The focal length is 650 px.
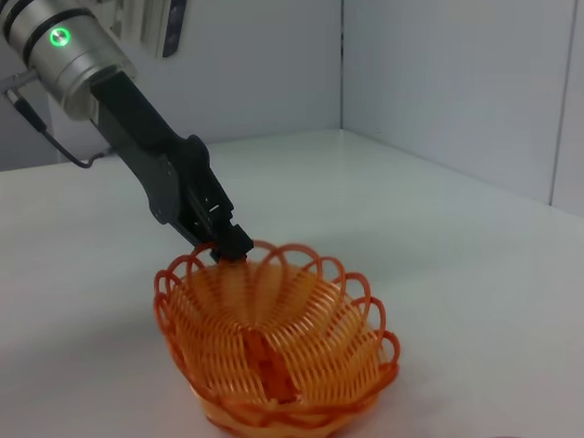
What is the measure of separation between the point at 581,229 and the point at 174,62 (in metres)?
0.52

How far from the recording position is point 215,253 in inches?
16.74

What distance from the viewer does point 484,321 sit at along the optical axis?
419 millimetres

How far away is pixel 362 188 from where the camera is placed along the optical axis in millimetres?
687

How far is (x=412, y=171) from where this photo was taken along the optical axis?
741mm

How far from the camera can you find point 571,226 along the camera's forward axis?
1.884 feet

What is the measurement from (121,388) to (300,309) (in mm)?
112

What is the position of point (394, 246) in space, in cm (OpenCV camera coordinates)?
(8.4, 2.3, 53.7)

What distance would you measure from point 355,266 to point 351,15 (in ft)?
1.59

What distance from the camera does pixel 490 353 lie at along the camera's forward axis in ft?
1.25

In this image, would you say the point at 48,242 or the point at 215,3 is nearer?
the point at 48,242

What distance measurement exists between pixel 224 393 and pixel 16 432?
0.336 feet

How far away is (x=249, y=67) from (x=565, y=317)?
57.2cm

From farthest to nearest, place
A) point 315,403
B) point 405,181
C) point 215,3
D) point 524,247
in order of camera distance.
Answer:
point 215,3
point 405,181
point 524,247
point 315,403

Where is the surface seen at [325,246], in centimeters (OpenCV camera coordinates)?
(2.8, 2.3, 53.9)

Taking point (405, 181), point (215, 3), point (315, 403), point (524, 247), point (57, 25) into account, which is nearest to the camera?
point (315, 403)

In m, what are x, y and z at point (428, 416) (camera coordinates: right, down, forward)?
(0.068, 0.098, 0.329)

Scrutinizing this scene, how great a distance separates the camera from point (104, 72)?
1.251 feet

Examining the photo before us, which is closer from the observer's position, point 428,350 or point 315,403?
point 315,403

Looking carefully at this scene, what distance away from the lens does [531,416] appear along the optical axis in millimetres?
328

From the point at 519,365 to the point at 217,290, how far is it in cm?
18.3

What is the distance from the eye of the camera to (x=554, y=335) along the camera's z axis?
15.78 inches
